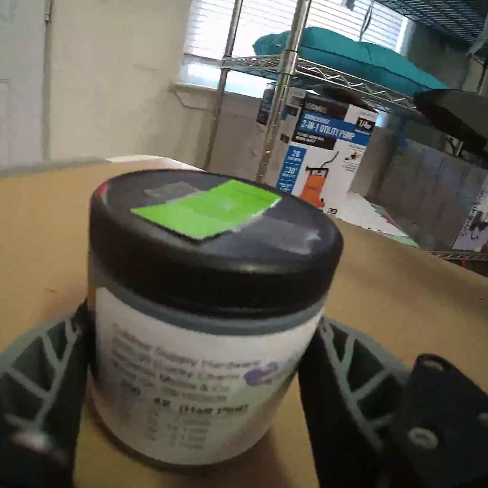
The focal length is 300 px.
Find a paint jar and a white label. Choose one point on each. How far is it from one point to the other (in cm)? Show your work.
Paint jar: pixel (211, 270), depth ≈ 6.0 cm
White label: pixel (189, 397), depth ≈ 7.3 cm
Offset across the image ≈ 3.4 cm
Depth offset = 7.3 - 6.0 = 1.3 cm
Distance = sqrt(offset across the image^2 + depth offset^2) = sqrt(3.4^2 + 1.3^2) = 3.6 cm
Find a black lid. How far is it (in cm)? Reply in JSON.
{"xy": [269, 268], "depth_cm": 6.2}
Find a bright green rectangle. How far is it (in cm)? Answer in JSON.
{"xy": [211, 212], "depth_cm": 7.9}
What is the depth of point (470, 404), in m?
0.05
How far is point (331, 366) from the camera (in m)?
0.08
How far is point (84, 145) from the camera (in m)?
0.99
